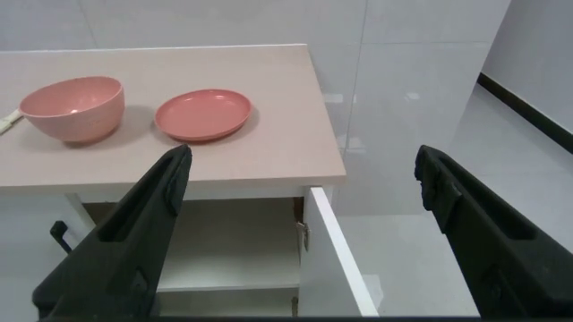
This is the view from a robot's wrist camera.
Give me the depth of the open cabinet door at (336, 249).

34.2 cm

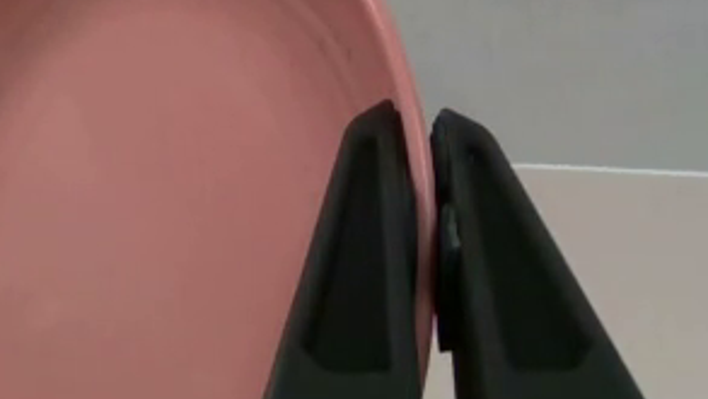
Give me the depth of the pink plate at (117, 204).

16.7 cm

